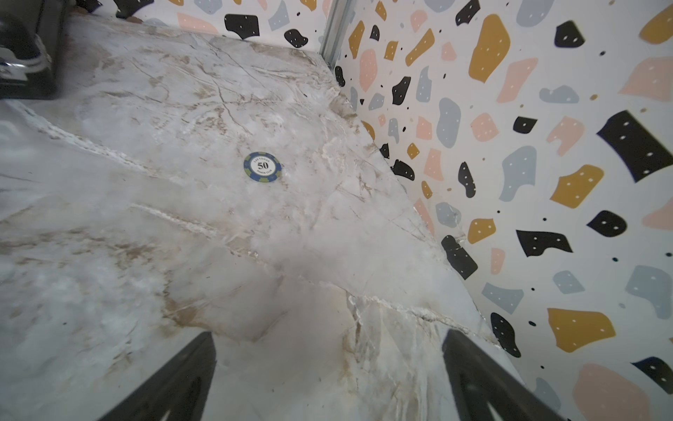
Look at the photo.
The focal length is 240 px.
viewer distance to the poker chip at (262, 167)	26 centimeters
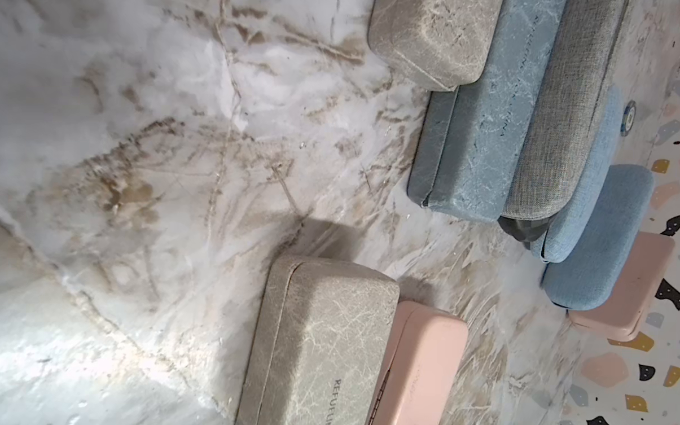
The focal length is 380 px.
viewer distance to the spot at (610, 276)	43 centimeters
